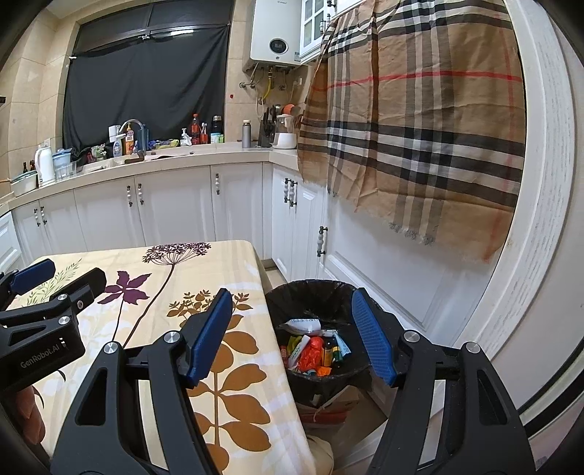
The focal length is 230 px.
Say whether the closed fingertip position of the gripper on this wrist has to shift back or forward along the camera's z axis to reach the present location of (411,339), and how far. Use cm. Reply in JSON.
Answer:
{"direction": "back", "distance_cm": 5.8}

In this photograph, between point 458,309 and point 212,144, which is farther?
point 212,144

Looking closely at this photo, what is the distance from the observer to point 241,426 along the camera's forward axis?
161 mm

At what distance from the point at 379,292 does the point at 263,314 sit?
1.236 ft

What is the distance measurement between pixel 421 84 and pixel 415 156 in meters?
0.139

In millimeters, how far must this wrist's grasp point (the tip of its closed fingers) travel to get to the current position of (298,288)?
403

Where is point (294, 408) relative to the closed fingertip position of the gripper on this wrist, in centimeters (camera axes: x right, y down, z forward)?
(0.0, 14.6, 5.8)

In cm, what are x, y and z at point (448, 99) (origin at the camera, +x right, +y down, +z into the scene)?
(25.1, -22.0, 24.9)

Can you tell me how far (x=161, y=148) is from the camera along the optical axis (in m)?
1.384

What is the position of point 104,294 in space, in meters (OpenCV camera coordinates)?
(-0.362, 0.113, 0.308)

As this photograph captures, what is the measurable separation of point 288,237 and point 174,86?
4.819ft

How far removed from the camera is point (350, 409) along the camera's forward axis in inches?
19.48

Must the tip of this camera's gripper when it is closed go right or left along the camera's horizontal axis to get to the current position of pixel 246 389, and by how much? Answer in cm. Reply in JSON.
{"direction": "left", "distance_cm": 5.4}

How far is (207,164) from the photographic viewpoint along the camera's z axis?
3.533ft

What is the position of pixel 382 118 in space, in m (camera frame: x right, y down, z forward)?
(0.184, -0.240, 0.393)

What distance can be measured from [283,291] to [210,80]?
5.579 feet

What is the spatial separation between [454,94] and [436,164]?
0.131 meters

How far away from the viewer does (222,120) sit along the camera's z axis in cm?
153.0

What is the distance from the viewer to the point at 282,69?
1.386m

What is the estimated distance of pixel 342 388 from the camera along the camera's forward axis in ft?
1.118

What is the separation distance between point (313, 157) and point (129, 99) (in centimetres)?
165.3

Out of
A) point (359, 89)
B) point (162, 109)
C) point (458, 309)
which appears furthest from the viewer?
point (162, 109)

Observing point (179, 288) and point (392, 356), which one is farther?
point (179, 288)

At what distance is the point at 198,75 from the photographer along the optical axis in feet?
4.303

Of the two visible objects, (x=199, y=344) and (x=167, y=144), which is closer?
(x=199, y=344)

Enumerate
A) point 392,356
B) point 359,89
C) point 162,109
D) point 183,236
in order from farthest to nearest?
point 162,109
point 183,236
point 359,89
point 392,356

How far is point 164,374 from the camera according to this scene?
0.053 metres
